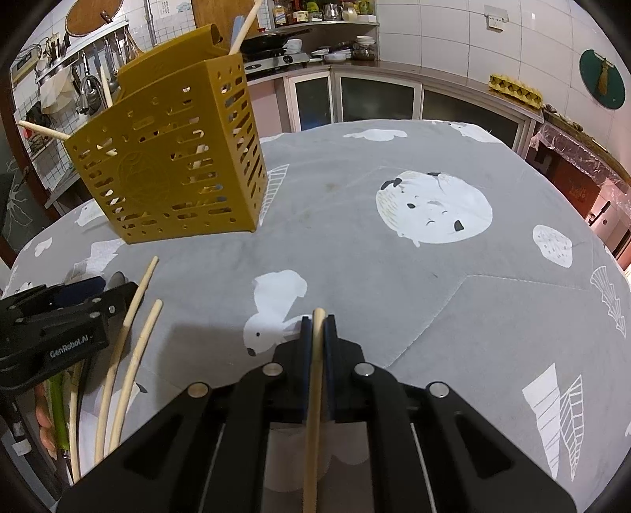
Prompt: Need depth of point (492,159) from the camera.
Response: The camera is 0.235 metres from point (492,159).

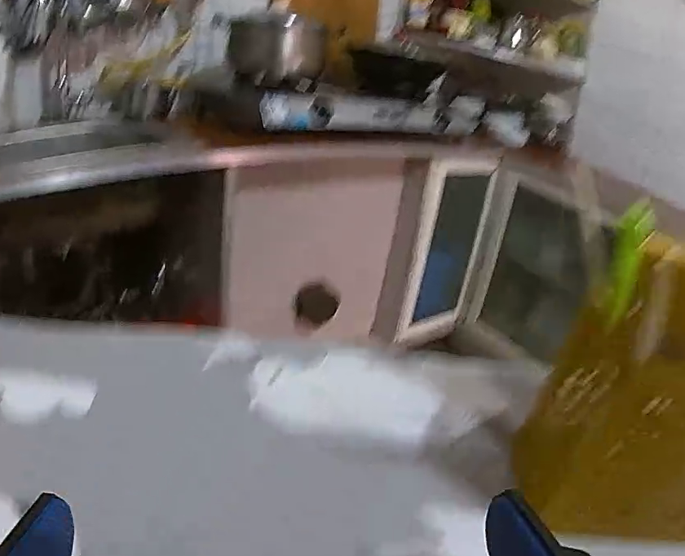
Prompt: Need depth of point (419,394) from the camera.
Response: The camera is 0.335 metres from point (419,394).

